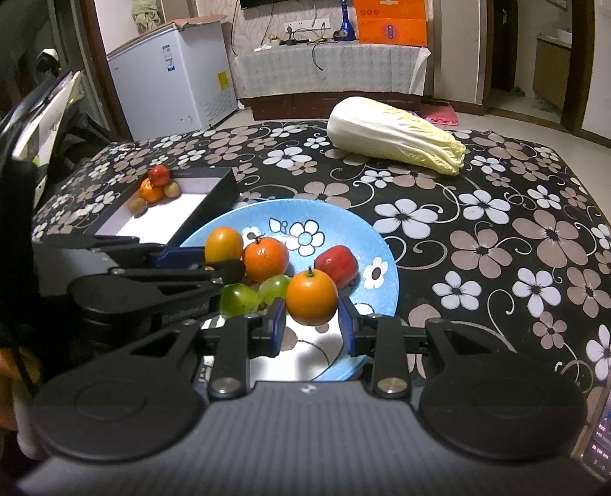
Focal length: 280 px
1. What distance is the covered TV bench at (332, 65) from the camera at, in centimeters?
Roughly 149.5cm from the viewpoint.
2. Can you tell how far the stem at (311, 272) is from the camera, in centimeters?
Roughly 14.6cm from the viewpoint.
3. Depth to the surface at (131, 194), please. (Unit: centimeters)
Roughly 36.9cm.
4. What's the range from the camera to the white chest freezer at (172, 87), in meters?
The camera is 1.613m from the white chest freezer at (172, 87).
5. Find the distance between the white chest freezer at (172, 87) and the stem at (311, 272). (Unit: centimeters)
Approximately 204.1cm.
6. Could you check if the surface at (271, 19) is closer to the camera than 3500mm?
yes
